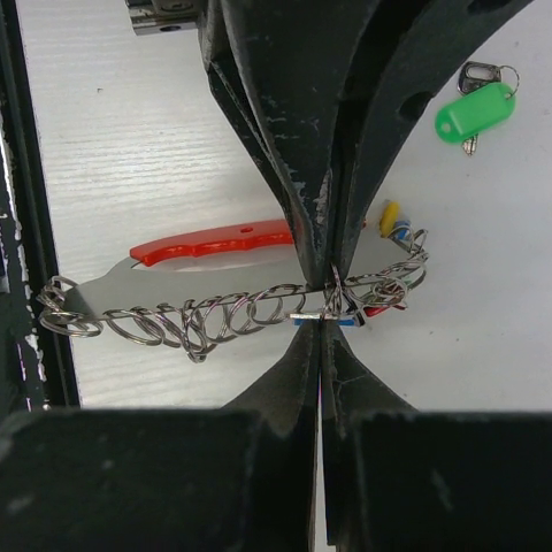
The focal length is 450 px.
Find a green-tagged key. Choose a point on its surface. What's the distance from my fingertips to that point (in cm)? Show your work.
Where the fingertips would meet: at (321, 328), depth ≈ 14.9 cm
Green-tagged key: at (489, 106), depth ≈ 24.9 cm
Forward = object depth − fingertip depth = 24.9 − 14.9 = 10.0 cm
Right of the fingertips ≈ 9.2 cm
Down from the fingertips ≈ -11.2 cm
Total distance = √(forward² + right² + down²) = √(10.0² + 9.2² + (-11.2)²) = 17.6 cm
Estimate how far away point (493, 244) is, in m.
0.259
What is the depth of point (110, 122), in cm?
22.9
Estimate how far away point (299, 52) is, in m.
0.069
